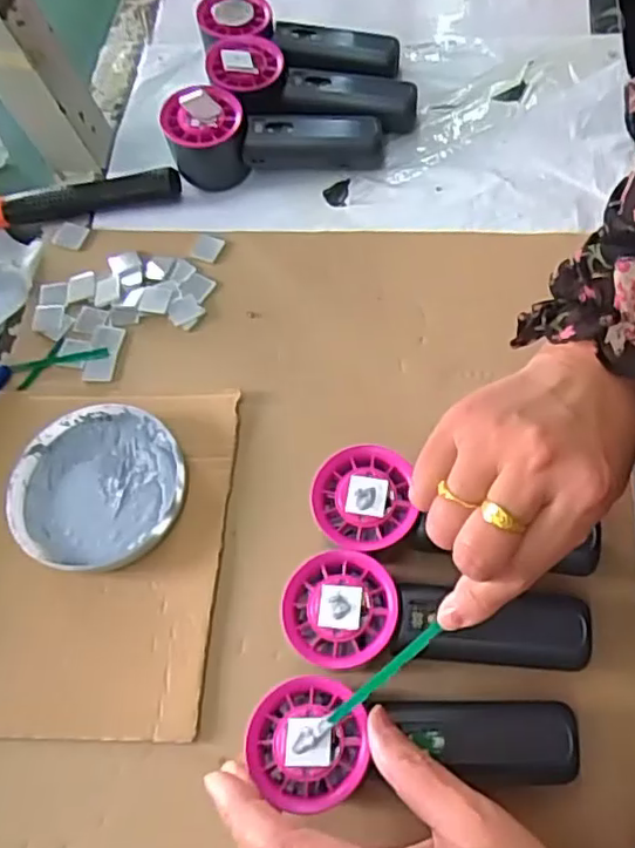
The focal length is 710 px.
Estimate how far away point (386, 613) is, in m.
0.347
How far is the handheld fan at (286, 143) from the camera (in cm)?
52.3
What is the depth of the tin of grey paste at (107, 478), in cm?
42.9
